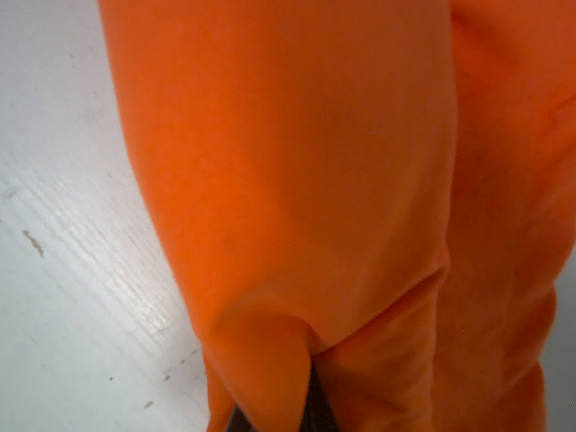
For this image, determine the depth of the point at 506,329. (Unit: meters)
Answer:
0.122 m
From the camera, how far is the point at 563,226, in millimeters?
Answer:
120 mm
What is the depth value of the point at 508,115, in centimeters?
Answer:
11.1 cm
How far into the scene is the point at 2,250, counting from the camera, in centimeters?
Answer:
8.8 cm
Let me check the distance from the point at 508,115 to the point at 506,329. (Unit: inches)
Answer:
3.3 in
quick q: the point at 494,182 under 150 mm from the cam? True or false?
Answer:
true
